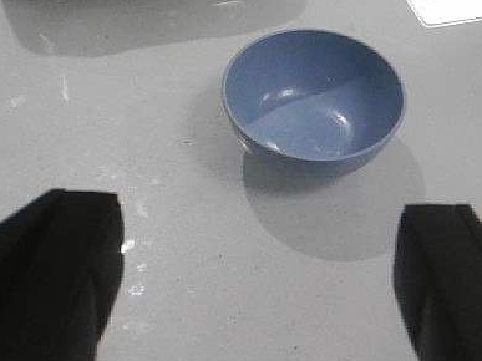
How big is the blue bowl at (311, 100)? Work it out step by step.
Real size ≈ 13.1 cm
Edges: (224, 103), (404, 103)
Size in pixels = 404 - 224 = 180 px
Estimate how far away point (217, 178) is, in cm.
45.8
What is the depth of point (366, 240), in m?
0.425
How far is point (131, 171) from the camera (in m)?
0.461
